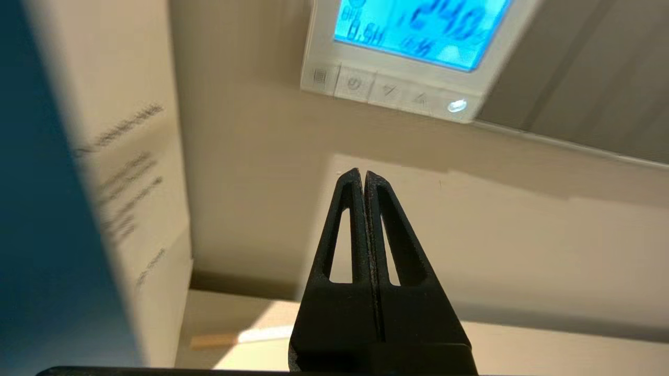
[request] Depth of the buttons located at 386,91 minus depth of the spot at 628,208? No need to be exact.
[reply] -0.08 m
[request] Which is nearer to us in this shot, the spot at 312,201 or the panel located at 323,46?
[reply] the panel located at 323,46
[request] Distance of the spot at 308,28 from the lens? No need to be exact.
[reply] 0.16 m
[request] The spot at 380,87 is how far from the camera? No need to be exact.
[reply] 0.16 m
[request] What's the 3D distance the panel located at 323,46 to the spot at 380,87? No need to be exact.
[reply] 0.03 m
